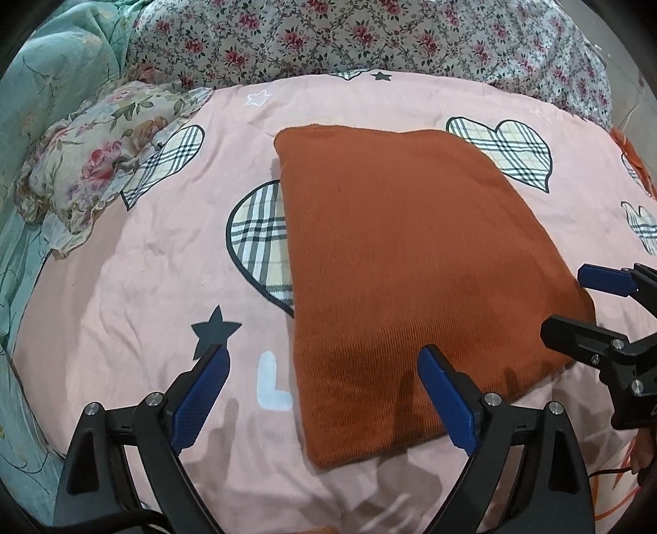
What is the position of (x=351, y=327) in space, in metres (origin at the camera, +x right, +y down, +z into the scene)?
(0.015, 0.028, 0.133)

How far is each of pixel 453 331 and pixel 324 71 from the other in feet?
1.848

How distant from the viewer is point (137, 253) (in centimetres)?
23.7

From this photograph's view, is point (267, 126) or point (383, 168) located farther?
point (267, 126)

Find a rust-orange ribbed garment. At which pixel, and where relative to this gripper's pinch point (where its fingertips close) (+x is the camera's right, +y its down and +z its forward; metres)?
[401,263], offset (0.049, -0.042, 0.022)

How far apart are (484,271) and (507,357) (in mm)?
60

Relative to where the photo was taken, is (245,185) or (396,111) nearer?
(245,185)

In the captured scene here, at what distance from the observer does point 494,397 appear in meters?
0.066

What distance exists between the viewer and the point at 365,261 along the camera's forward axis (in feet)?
0.508

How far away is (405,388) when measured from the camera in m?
0.123

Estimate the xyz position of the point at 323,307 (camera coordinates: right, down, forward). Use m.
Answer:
(0.000, 0.017, 0.140)

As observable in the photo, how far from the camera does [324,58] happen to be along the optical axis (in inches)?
15.47

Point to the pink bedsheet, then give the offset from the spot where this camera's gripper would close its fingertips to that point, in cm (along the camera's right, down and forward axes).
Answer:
(143, 287), offset (-18.2, -2.3, 7.8)

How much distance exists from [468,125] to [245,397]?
0.482m

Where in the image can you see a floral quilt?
[369,37]

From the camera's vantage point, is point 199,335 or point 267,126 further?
point 267,126

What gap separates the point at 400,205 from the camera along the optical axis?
0.180 m

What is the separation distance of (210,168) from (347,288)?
28.7cm

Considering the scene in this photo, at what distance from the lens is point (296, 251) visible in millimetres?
163

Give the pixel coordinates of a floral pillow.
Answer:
(94, 164)

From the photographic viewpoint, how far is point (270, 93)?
38.3 centimetres
